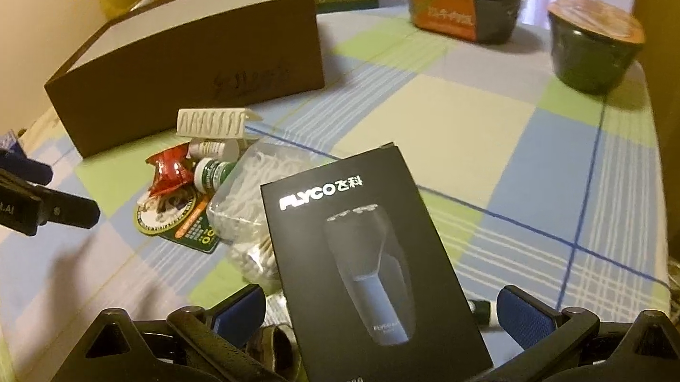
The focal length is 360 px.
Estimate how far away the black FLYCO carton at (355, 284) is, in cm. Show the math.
Physical size ≈ 7.7 cm
Endpoints: (289, 306), (446, 255)
Size in pixels = sqrt((446 - 289)^2 + (306 - 255)^2) = 165 px
Depth = focal length * physical size / size in pixels = 360 * 7.7 / 165 = 16.8 cm
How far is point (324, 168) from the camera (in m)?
0.189
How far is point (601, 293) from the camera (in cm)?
20.9
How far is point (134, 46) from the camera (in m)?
0.283
